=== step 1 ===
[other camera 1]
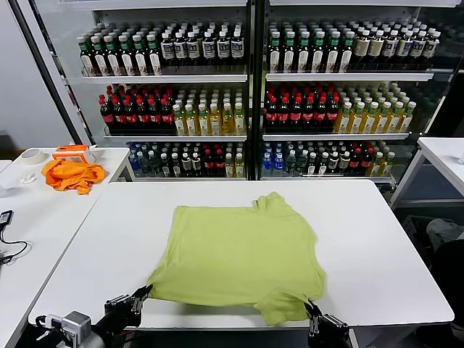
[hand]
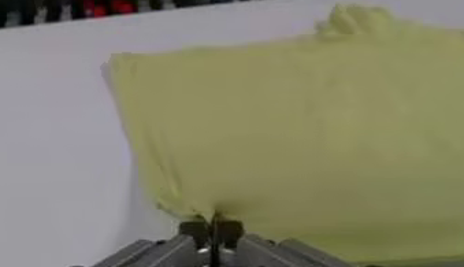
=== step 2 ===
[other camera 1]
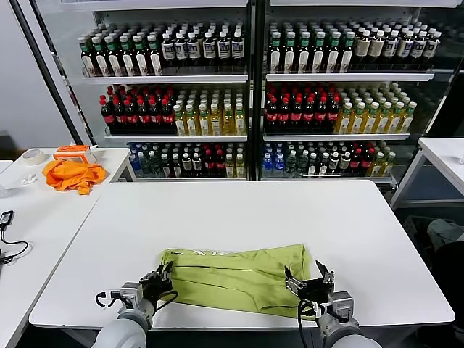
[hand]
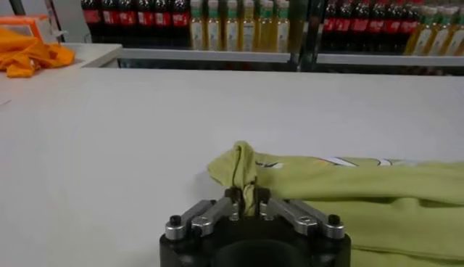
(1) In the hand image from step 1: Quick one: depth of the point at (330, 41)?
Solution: 61.1 cm
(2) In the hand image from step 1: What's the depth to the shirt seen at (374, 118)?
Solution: 47.5 cm
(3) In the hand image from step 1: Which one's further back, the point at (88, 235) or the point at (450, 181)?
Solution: the point at (450, 181)
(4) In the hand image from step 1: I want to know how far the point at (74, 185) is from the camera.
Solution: 37.9 cm
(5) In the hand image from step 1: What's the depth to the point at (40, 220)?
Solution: 34.7 cm
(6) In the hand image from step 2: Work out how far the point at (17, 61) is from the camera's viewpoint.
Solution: 49.5 cm
